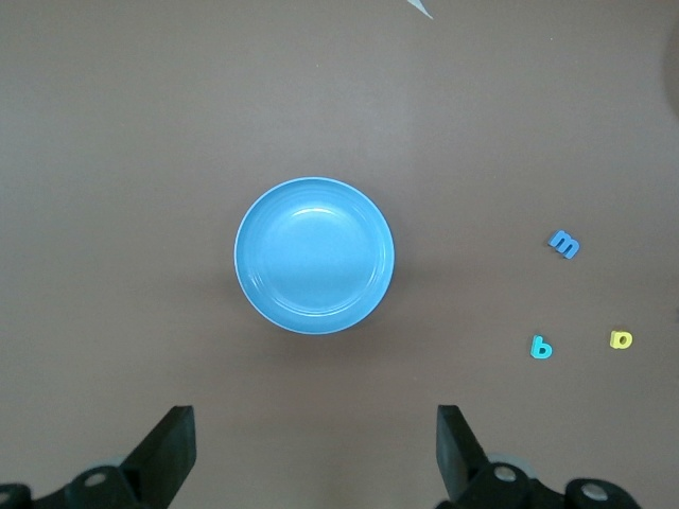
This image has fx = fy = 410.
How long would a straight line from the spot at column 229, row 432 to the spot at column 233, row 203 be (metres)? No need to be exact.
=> About 0.32 metres
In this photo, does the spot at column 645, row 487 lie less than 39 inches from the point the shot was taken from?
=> Yes
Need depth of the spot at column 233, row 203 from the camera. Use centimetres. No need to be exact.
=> About 52 centimetres
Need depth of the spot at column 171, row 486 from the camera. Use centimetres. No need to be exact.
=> About 13 centimetres
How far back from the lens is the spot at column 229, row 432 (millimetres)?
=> About 572 millimetres
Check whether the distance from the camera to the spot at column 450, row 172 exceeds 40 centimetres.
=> Yes
